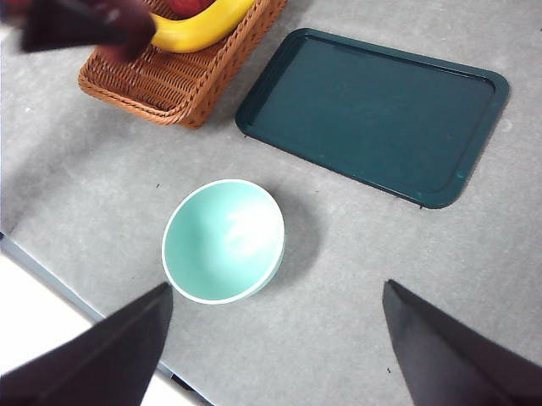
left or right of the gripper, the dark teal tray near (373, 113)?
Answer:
right
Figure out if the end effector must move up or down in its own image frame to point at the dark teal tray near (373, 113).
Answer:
up
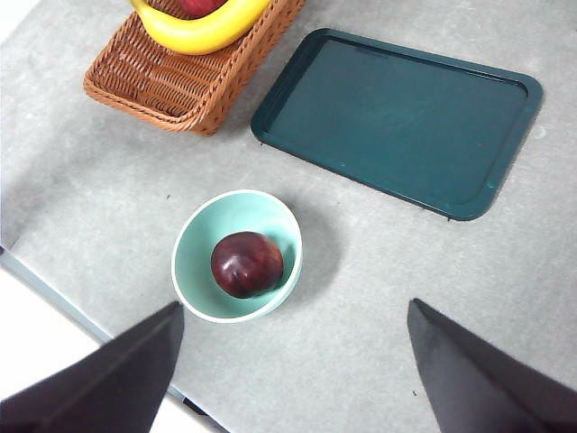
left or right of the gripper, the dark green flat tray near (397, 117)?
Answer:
right
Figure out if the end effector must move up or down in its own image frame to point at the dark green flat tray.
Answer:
up
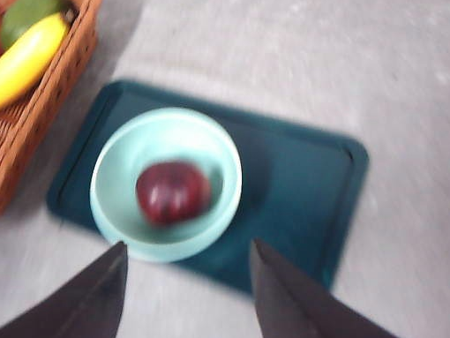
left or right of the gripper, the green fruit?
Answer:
left
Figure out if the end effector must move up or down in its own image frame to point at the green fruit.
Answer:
up
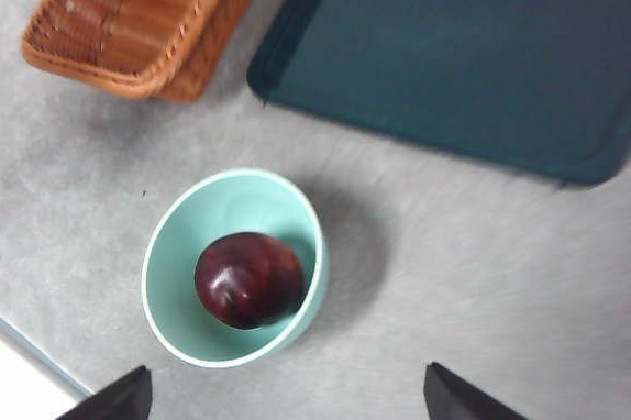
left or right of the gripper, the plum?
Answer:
left
